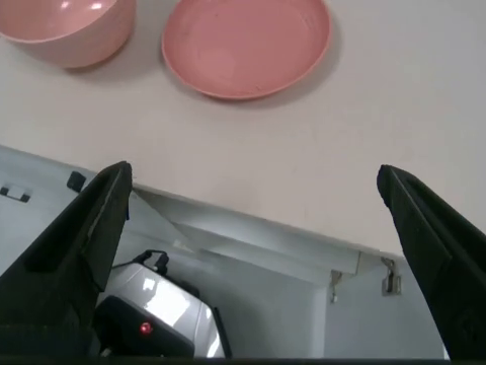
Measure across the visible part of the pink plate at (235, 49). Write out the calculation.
Actual span ≈ 17.9 cm
Opposite edges: (162, 49), (325, 49)
Apparent span = 325 - 162 = 163 px
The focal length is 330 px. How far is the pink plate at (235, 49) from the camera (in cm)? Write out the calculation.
Depth = focal length · actual span / apparent span = 330 · 17.9 / 163 = 36.2 cm
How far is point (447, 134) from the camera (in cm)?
32.8
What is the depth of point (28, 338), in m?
0.06
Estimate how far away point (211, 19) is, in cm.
40.0
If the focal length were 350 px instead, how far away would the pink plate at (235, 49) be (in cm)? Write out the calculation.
Depth = focal length · actual span / apparent span = 350 · 17.9 / 163 = 38.4 cm
